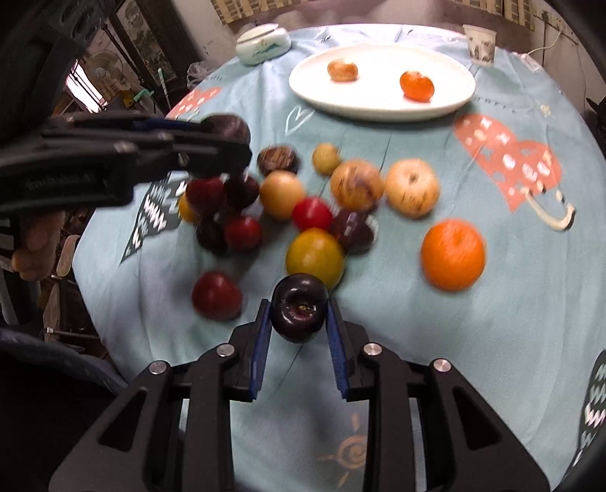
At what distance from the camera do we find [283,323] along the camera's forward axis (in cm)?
10.5

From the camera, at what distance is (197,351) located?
162 mm

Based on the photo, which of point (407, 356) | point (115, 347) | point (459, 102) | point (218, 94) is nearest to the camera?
point (407, 356)

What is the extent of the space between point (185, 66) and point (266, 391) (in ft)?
5.920

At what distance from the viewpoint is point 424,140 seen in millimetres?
189

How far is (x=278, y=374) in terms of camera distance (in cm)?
14.2

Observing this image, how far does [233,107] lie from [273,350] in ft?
1.200

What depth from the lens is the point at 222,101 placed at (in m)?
0.354

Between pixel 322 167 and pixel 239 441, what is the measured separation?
9.12 inches

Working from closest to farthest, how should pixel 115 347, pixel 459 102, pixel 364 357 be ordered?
pixel 364 357, pixel 459 102, pixel 115 347

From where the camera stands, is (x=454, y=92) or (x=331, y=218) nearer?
(x=331, y=218)

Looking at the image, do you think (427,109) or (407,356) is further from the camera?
(427,109)

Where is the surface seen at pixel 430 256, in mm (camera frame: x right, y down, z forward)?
(79, 5, 125)

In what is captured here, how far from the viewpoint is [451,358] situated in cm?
11.4

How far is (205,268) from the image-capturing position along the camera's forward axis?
7.78 inches

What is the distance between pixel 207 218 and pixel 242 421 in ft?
0.547

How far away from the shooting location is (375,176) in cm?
15.8

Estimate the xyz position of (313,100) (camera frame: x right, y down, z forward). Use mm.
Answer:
(15, -160, 217)

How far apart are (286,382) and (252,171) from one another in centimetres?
20.2

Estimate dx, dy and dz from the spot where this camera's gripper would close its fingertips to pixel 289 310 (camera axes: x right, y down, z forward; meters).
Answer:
(-0.006, -0.007, -0.021)

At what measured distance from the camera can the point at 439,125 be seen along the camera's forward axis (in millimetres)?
193

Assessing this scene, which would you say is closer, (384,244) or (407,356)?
(407,356)

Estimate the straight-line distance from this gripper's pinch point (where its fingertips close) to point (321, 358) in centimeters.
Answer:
4.1

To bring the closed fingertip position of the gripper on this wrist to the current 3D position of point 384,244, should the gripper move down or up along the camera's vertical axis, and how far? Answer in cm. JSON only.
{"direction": "up", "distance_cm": 3.9}

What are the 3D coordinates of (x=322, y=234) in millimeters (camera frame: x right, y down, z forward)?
(15, -8, 149)

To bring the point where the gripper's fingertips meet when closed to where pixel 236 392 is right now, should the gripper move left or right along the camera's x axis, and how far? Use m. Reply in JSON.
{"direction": "left", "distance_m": 0.021}

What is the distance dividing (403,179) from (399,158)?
0.173 ft
